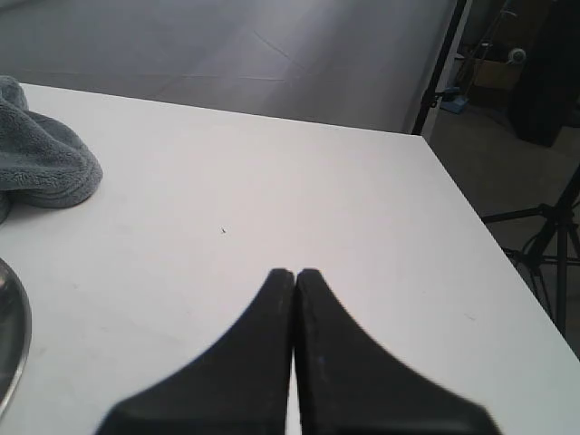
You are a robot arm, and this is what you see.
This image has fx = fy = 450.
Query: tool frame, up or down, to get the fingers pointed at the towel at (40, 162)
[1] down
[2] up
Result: [1]
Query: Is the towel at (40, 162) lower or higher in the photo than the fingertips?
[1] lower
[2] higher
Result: [2]
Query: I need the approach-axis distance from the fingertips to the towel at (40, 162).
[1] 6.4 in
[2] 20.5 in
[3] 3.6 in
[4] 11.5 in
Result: [4]
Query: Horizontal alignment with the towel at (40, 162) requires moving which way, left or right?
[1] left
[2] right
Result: [1]
